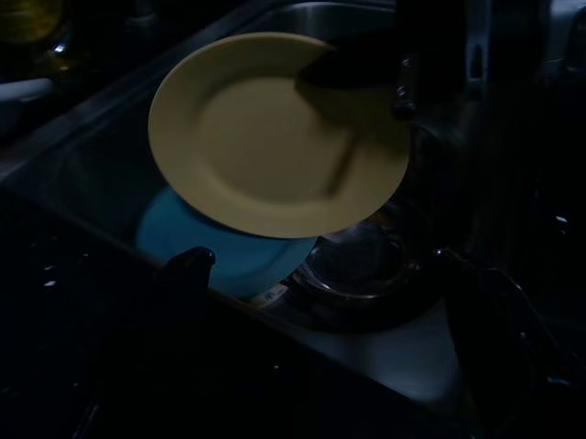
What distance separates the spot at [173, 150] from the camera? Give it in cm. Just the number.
31
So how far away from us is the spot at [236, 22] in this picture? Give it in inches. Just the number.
19
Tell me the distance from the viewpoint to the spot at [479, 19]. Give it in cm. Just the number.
16
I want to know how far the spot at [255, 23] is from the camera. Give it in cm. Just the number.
50
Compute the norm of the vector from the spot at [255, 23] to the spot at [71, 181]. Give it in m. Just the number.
0.32
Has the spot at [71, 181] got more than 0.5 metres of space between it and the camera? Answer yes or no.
No.
